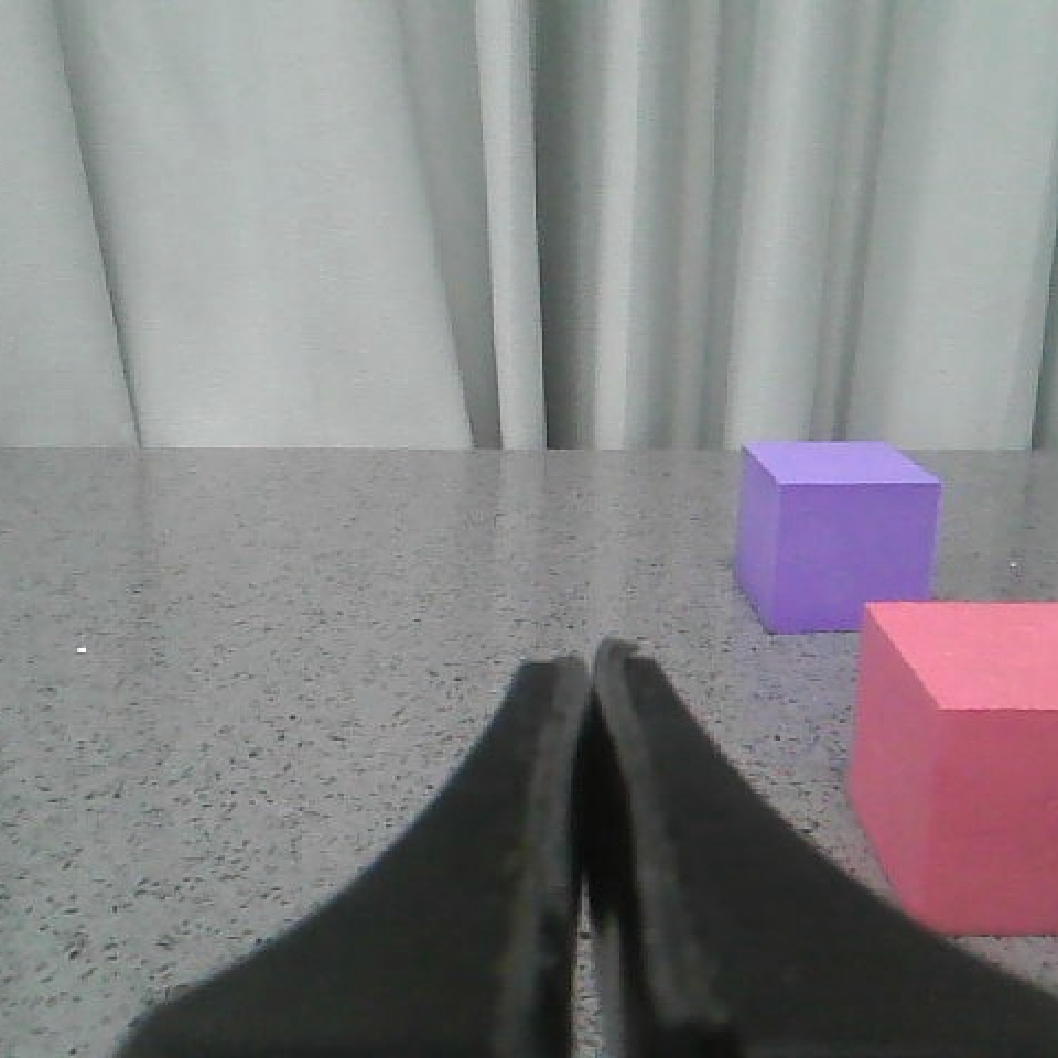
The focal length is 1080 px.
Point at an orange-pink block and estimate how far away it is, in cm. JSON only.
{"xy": [1028, 754], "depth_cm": 23.9}
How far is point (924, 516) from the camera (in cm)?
40.1
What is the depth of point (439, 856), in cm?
7.6
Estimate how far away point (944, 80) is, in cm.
63.1
